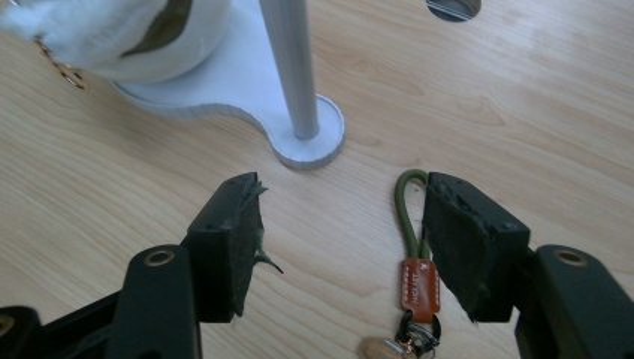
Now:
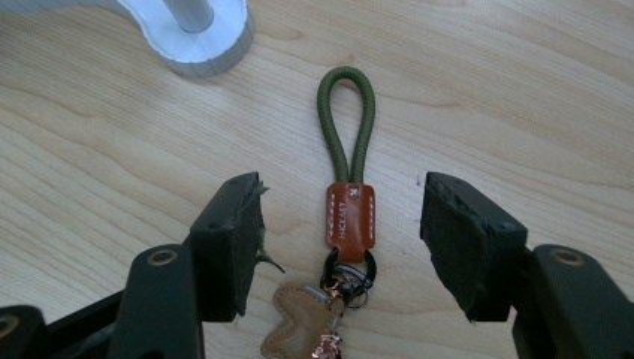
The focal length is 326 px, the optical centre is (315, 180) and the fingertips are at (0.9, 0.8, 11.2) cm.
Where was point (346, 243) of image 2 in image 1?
[418, 307]
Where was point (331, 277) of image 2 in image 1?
[405, 334]
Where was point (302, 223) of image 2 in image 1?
[381, 288]
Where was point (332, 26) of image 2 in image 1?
[403, 137]
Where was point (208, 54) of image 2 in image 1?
[315, 155]
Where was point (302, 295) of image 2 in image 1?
[383, 348]
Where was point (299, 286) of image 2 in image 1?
[380, 340]
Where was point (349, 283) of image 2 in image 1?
[420, 340]
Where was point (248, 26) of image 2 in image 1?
[343, 135]
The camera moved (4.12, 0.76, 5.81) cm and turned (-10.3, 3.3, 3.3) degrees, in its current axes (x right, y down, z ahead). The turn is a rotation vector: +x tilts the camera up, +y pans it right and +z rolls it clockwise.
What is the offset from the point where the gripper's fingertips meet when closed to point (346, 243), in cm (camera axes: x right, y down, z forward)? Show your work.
Same point in image 1: (418, 307)
Lens distortion: small
With the camera's turn undone = (418, 307) rotated by (10.3, -3.3, -3.3) degrees = (398, 237)
Shift in x = 398 - 346 = 52 px
Pixels from centre = 398 - 315 = 83 px
Depth = (focal length * move right - pixels from centre * move ahead) / shift = (326 * 4.12 - 83 * 5.81) / 52 = (1343.12 - 482.23) / 52 = 860.89 / 52 = 16.6 cm
Right of the camera = (x - centre x) * depth / focal length = (346 - 315) * 16.6 / 326 = 1.6 cm
Down from the camera = (y - centre y) * depth / focal length = (243 - 180) * 16.6 / 326 = 3.2 cm
Offset = (right, down, depth) - fingertips = (1.6, 3.2, 16.6) - (0.9, 0.8, 11.2) = (0.7, 2.4, 5.4) cm
Between the fingers? no
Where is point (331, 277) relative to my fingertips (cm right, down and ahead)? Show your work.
Same point in image 1: (405, 334)
Lens distortion: small
With the camera's turn undone = (405, 334) rotated by (10.3, -3.3, -3.3) degrees = (387, 261)
Shift in x = 387 - 331 = 56 px
Pixels from centre = 387 - 315 = 72 px
Depth = (focal length * move right - pixels from centre * move ahead) / shift = (326 * 4.12 - 72 * 5.81) / 56 = (1343.12 - 418.32) / 56 = 924.8 / 56 = 16.5 cm
Right of the camera = (x - centre x) * depth / focal length = (331 - 315) * 16.5 / 326 = 0.8 cm
Down from the camera = (y - centre y) * depth / focal length = (277 - 180) * 16.5 / 326 = 4.9 cm
Offset = (right, down, depth) - fingertips = (0.8, 4.9, 16.5) - (0.9, 0.8, 11.2) = (-0.1, 4.1, 5.3) cm
Between the fingers? no
